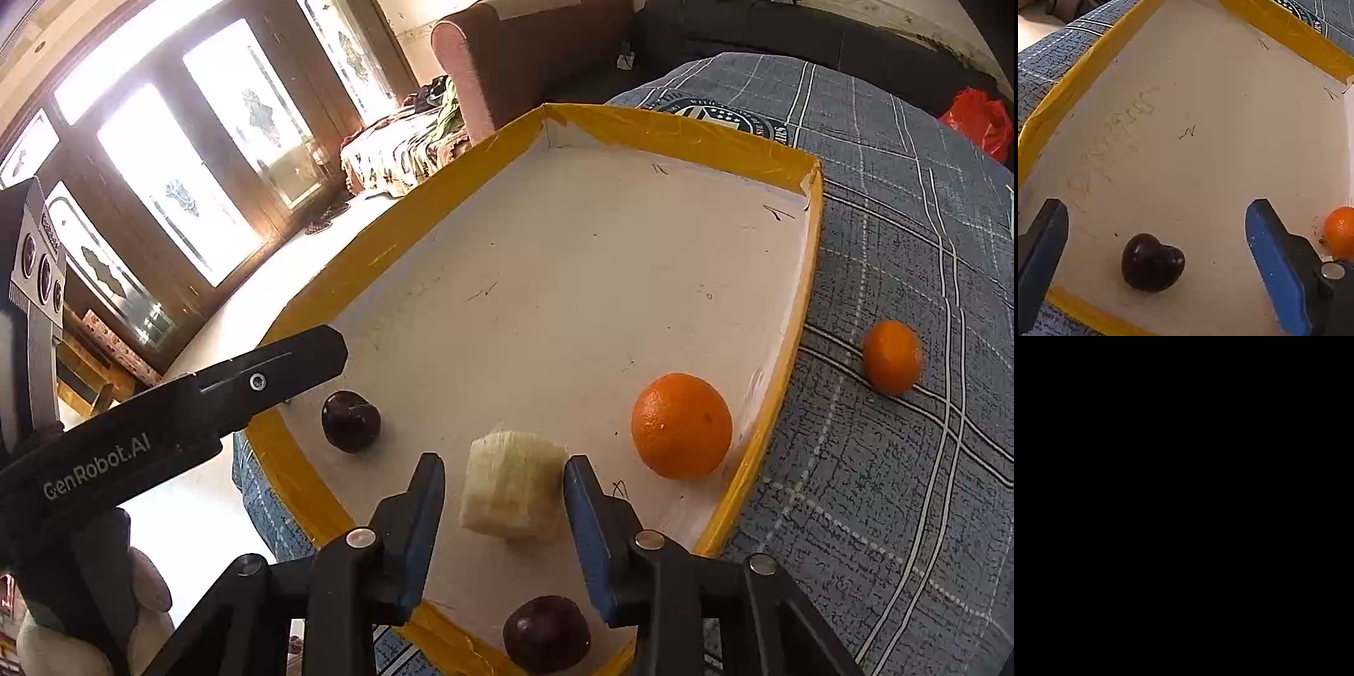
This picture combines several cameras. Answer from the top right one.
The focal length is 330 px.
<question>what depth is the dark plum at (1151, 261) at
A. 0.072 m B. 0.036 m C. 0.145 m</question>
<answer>C.</answer>
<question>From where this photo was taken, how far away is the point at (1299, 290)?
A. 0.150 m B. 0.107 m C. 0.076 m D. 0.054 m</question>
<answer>C.</answer>
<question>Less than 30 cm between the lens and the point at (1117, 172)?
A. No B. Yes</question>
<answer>B.</answer>
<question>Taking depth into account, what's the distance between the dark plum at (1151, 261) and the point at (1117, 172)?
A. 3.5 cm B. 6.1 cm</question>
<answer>B.</answer>
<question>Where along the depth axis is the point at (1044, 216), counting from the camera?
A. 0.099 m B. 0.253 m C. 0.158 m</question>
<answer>A.</answer>
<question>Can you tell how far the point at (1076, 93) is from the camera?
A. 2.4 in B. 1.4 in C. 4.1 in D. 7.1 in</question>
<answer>D.</answer>
